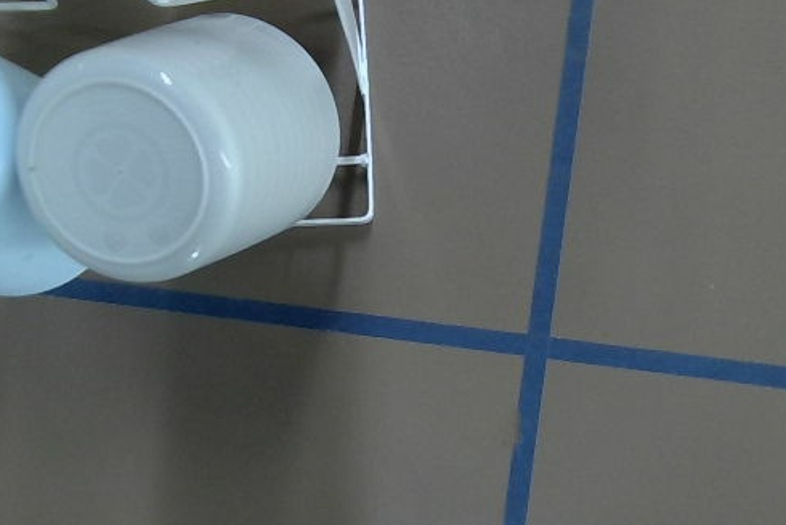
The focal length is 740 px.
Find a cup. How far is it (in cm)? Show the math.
Pixel: (178, 142)
Opposite edges: (138, 34), (219, 257)
Size in pixels = √((219 − 138)² + (257 − 34)²) = 237 px
Real size ≈ 5.9 cm
Distance from the camera = focal length × real size ÷ size in pixels = 740 × 5.9 ÷ 237 = 18.4 cm
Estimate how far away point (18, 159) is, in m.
0.18
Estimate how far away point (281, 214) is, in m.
0.22
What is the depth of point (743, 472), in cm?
32.8
